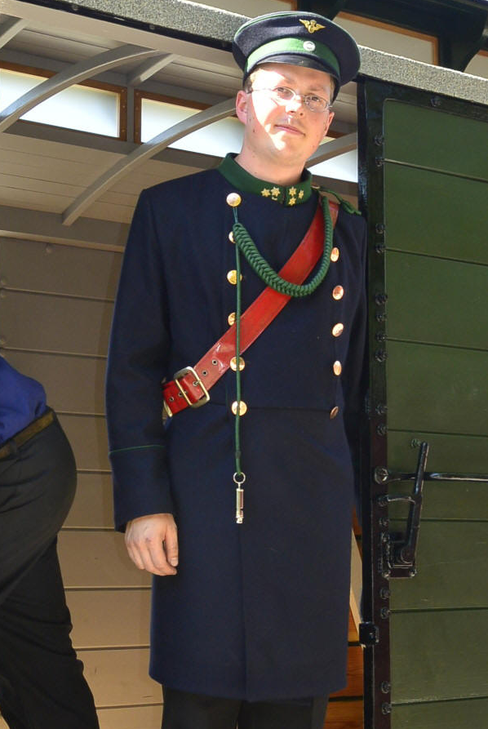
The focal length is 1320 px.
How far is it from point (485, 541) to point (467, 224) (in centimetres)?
77

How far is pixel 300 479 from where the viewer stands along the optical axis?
272 cm

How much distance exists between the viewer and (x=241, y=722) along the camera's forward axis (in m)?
2.77

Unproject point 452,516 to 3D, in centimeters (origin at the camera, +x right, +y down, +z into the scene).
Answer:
(49, 36, 311)

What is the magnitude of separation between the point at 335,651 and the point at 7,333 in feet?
7.97

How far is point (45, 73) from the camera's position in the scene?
4185 mm

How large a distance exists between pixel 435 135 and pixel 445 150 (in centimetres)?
4

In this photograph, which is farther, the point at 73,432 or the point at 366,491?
the point at 73,432

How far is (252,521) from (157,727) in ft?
8.14

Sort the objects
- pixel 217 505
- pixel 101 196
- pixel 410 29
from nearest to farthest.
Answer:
pixel 217 505 < pixel 101 196 < pixel 410 29

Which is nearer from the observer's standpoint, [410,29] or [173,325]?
[173,325]

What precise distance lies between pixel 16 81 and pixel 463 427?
1.82 metres

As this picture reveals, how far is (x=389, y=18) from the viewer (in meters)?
6.43

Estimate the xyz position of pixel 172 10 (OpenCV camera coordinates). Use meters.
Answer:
(-0.15, -0.73, 2.76)

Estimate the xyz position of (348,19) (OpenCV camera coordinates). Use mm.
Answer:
(494, -1623, 6306)

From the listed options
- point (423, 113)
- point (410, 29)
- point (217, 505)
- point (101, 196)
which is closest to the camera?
point (217, 505)

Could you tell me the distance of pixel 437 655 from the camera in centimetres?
304

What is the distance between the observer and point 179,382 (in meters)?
2.76

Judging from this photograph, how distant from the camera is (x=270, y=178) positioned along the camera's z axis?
112 inches

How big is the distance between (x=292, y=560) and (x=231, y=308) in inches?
21.0

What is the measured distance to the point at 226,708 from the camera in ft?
8.77

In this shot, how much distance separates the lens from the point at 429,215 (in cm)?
318

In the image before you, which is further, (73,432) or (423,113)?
(73,432)
